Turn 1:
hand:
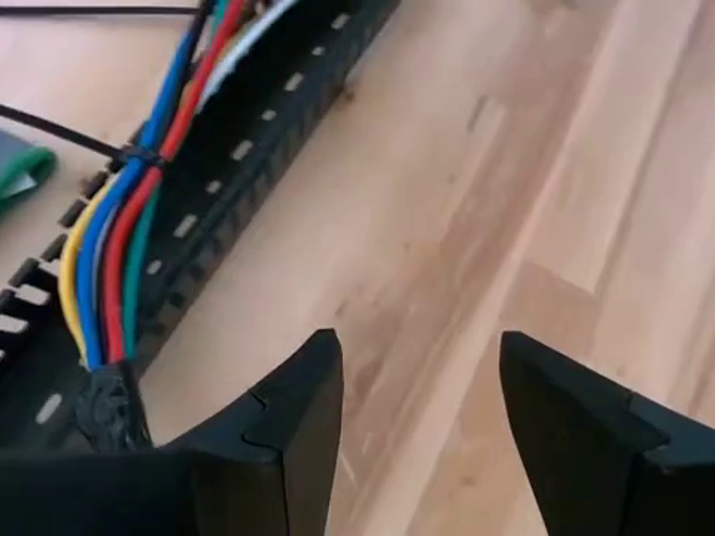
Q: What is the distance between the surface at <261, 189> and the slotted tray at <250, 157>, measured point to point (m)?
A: 0.017 meters
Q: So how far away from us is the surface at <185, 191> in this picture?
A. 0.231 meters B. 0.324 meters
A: A
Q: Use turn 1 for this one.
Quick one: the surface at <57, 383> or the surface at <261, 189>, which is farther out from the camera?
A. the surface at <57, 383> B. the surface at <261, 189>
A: B
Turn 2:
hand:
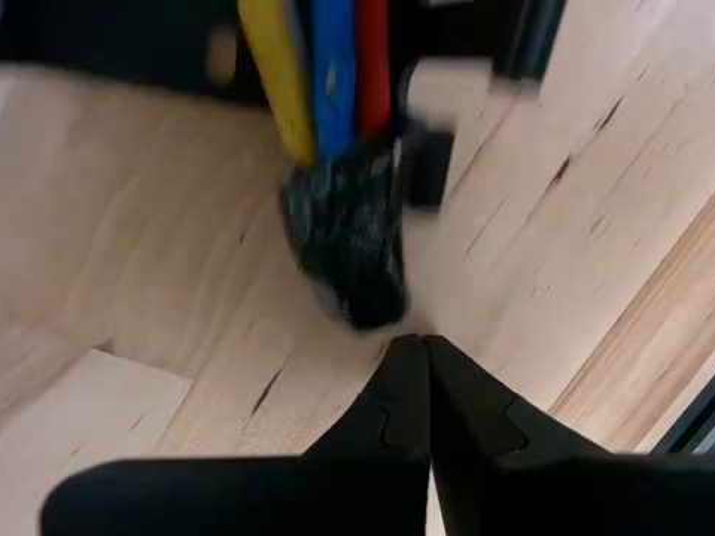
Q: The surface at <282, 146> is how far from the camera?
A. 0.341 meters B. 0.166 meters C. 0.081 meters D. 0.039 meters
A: C
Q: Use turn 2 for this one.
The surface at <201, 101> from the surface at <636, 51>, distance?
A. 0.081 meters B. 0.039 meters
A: A
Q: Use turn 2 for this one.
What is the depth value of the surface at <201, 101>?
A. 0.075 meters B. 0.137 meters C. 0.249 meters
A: A
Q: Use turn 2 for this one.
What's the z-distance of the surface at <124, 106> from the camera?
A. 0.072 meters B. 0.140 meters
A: A
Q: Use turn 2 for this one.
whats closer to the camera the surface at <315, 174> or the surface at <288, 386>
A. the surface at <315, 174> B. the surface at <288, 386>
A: A
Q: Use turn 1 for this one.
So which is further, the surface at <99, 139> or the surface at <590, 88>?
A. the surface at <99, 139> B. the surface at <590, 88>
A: B
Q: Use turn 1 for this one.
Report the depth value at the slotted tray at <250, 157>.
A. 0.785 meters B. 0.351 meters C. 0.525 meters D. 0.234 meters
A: D
